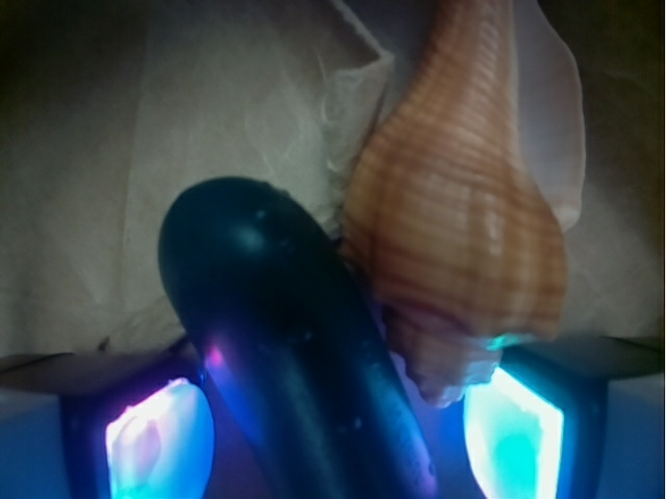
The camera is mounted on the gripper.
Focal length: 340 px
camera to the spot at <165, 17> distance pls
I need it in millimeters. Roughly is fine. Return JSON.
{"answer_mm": 60}

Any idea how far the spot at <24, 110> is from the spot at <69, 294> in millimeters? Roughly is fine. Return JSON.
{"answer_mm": 40}

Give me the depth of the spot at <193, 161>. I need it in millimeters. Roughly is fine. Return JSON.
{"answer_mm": 60}

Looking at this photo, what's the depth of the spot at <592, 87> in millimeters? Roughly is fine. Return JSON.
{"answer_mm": 51}

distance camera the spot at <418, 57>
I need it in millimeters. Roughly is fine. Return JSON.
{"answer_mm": 54}

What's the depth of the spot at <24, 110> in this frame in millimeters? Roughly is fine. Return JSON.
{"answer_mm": 65}

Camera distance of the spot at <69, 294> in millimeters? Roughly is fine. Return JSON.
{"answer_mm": 64}

